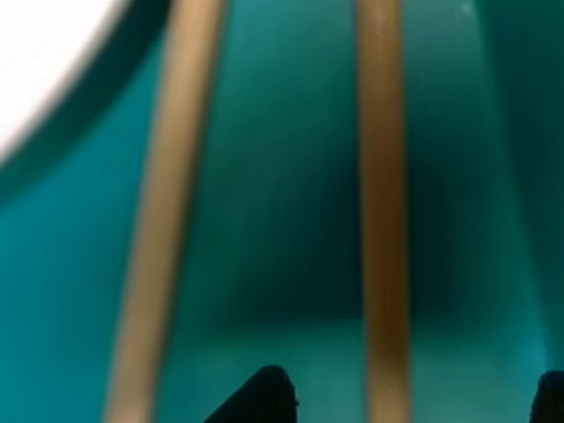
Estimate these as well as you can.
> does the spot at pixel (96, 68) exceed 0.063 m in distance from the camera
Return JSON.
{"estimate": true}
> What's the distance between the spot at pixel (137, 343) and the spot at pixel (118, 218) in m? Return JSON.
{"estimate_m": 0.021}
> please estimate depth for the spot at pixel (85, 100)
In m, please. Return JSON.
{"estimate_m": 0.120}
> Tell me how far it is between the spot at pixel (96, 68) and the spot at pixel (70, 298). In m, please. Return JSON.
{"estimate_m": 0.038}
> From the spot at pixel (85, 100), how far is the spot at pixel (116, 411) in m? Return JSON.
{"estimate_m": 0.052}
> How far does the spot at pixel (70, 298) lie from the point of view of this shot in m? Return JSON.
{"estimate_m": 0.127}
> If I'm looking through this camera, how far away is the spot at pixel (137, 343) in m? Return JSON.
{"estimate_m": 0.125}
